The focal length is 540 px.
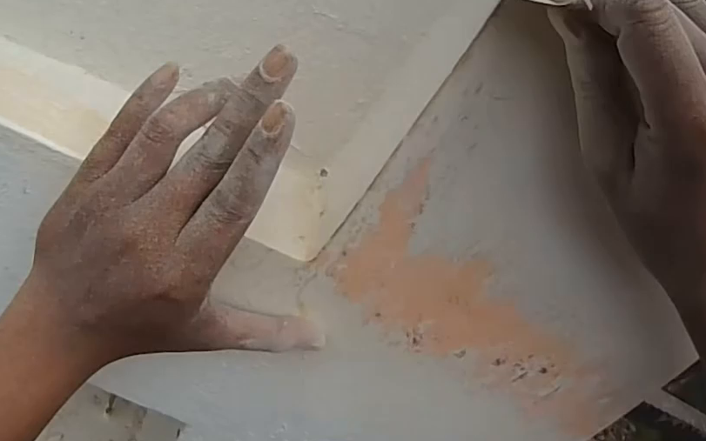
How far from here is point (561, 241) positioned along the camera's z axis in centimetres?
21.6

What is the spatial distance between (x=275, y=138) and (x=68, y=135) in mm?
101

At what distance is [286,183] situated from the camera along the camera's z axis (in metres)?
0.263

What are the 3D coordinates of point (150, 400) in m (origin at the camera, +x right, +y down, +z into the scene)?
(-0.124, 0.113, 0.304)

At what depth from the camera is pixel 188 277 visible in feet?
0.616

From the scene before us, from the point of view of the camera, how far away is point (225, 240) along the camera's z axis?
0.186 m

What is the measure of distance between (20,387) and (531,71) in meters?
0.238

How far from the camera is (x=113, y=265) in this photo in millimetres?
188

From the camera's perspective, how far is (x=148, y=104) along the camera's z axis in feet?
0.625

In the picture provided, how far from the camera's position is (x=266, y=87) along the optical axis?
179 mm

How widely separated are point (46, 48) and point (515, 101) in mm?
224

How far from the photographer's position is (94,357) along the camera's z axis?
8.43 inches

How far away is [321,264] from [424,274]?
0.045 m

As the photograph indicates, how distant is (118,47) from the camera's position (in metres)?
0.235

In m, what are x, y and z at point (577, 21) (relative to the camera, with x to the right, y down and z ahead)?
(0.066, -0.057, 0.138)

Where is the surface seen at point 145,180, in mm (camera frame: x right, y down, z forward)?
(-75, -15, 185)
